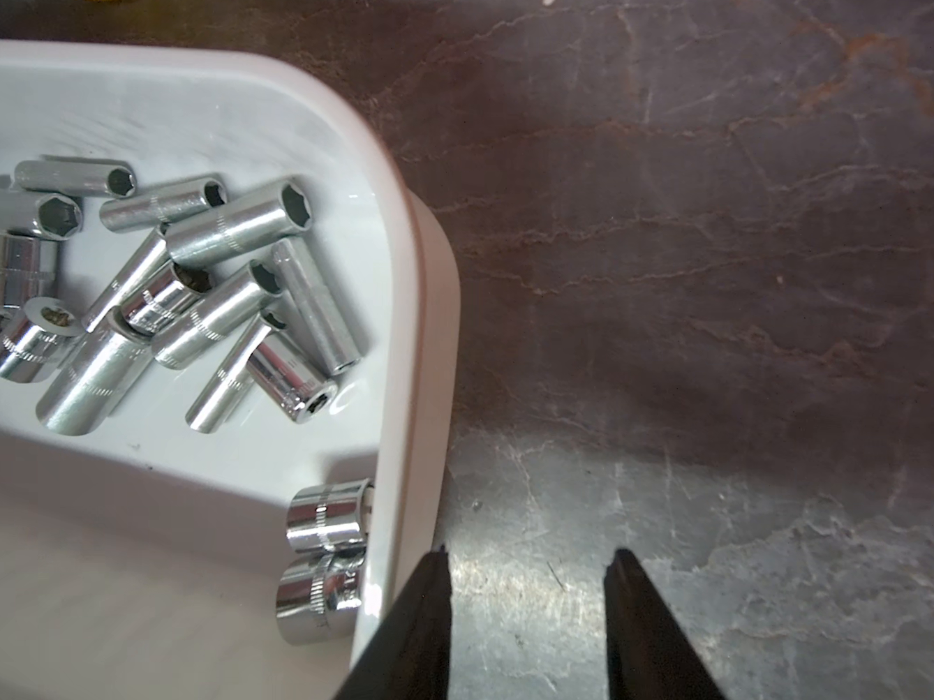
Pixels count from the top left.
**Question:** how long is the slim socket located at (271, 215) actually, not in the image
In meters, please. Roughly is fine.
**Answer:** Roughly 0.05 meters

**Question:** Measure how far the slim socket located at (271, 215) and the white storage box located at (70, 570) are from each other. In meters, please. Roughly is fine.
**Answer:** Roughly 0.14 meters

